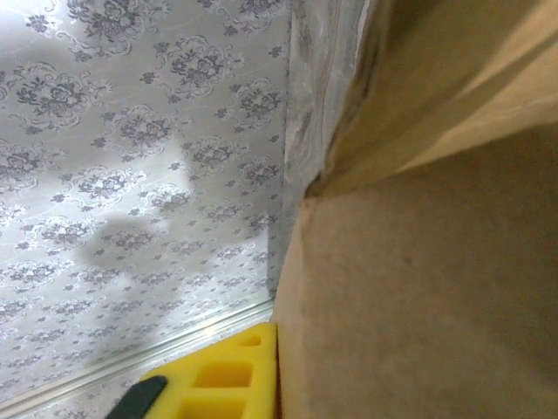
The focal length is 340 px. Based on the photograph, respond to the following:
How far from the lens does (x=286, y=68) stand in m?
0.370

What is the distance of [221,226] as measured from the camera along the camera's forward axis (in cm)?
53.6

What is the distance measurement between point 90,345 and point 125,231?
0.336 meters

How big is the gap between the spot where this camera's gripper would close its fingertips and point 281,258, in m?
0.610

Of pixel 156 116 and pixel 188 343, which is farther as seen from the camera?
pixel 188 343

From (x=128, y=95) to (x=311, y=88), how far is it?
175mm

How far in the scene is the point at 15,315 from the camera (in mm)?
488

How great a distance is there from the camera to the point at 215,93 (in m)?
0.358

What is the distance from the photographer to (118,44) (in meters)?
0.285

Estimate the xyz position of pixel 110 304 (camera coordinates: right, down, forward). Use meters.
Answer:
(-0.285, 0.158, 0.567)

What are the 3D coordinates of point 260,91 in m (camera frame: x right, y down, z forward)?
(-0.022, -0.132, 0.378)

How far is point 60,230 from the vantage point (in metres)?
0.407

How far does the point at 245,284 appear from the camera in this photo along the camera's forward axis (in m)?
0.724

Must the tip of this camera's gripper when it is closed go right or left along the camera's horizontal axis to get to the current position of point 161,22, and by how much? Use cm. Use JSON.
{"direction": "left", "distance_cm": 10.1}

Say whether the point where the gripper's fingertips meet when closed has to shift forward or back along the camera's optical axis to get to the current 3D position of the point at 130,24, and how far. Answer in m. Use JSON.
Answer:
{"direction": "forward", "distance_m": 0.185}

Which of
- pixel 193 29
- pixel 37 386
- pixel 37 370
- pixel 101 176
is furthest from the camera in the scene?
pixel 37 386

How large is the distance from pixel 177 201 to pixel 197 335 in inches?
16.91

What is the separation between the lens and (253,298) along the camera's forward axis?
801 mm

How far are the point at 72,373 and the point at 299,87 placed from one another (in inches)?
28.73

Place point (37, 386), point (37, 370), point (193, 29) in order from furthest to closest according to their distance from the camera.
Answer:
point (37, 386), point (37, 370), point (193, 29)

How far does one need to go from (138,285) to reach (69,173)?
26.4cm

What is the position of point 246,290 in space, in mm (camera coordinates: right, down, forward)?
(-74, 176, 748)

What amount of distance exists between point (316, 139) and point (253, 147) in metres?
0.105

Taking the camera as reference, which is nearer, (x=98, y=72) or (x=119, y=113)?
(x=98, y=72)

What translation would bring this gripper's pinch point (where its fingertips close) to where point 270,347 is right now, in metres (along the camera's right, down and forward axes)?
(-0.003, -0.005, -0.017)

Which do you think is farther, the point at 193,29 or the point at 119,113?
the point at 119,113

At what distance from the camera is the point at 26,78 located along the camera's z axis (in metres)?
0.276
